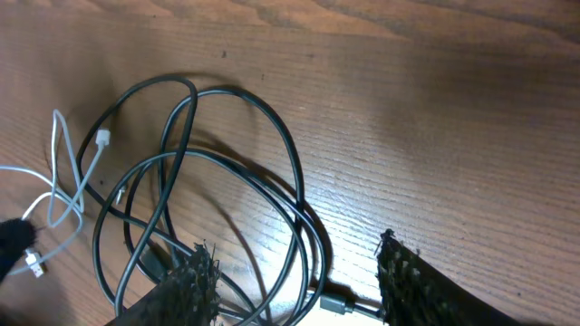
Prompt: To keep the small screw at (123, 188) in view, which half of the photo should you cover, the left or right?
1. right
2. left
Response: 1

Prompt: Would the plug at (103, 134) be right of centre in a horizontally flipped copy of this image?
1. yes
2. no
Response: 1

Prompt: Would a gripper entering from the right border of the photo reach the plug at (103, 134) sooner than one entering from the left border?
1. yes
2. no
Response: 2

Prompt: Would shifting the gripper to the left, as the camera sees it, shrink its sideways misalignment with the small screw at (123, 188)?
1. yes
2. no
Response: 1

